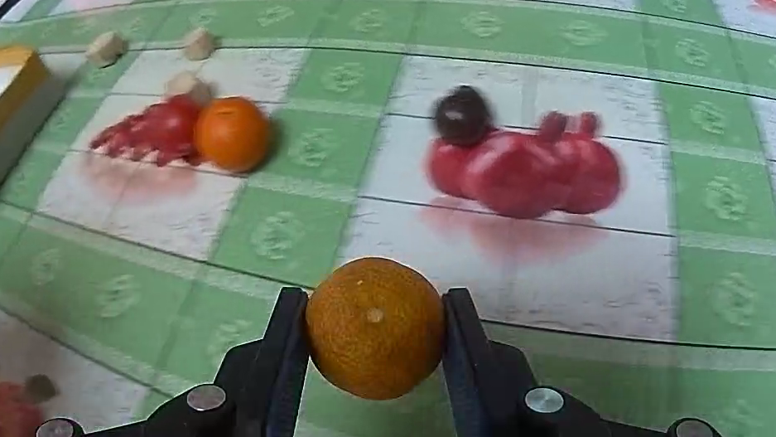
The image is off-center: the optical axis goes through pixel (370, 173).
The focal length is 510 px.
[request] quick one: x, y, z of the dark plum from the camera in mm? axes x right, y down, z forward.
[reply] [40, -24, 216]
